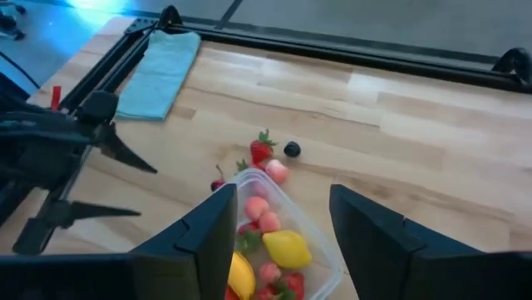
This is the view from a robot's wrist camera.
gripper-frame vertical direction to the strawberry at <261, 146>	down
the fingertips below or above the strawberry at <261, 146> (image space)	below
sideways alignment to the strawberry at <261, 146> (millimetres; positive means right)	-17
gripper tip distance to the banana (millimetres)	244
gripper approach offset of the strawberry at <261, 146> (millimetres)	292
